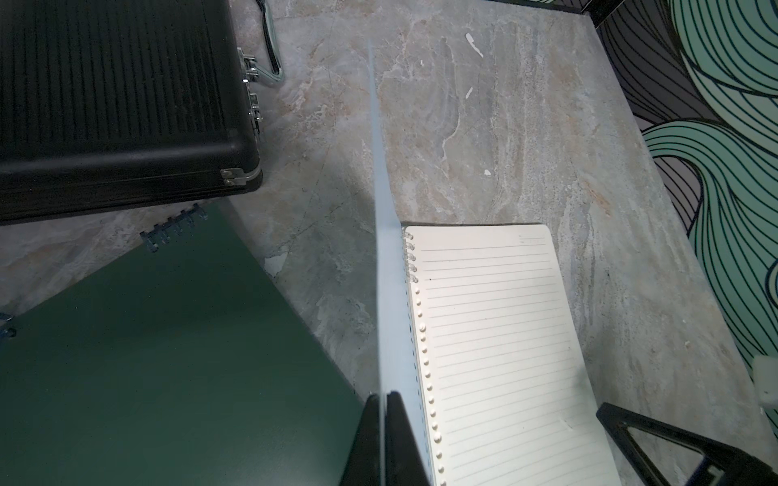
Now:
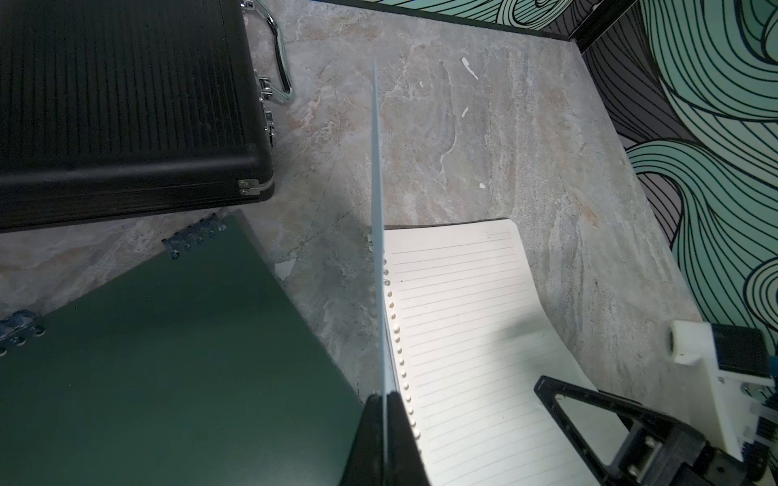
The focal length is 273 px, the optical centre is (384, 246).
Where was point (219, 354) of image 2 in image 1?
[206, 355]
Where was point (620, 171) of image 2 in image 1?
[635, 154]
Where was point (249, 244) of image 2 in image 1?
[236, 238]
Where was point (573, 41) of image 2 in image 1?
[586, 15]
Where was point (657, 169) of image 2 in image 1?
[675, 152]
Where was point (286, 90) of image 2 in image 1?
[275, 71]
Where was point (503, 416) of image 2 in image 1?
[507, 417]
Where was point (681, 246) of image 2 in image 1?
[699, 235]
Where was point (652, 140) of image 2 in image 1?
[671, 121]
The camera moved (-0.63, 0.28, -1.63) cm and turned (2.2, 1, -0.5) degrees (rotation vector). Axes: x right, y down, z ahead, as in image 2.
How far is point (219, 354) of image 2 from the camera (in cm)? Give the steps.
Same point in image 1: (206, 355)
Lens distortion: small
Without the rotation = (206, 355) rotated by (-2.2, -1, 0.5) degrees = (195, 367)
Parallax in x = 195 − 219 = -24 px
Pixels from centre = 195 − 384 = -189 px
Depth = (focal length × move right − pixels from centre × move ahead) ÷ parallax = (273 × (-0.63) − (-189) × (-1.63)) ÷ (-24) = (-171.99 − 308.07) ÷ (-24) = -480.06 ÷ (-24) = 20.0 cm
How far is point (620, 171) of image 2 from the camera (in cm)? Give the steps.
Same point in image 1: (635, 154)
Lens distortion: small
Without the rotation = (635, 154) rotated by (-2.2, -1, 0.5) degrees = (624, 169)
Parallax in x = 624 − 620 = 4 px, too small to triangulate
Depth by eye ≈ 42.9 cm
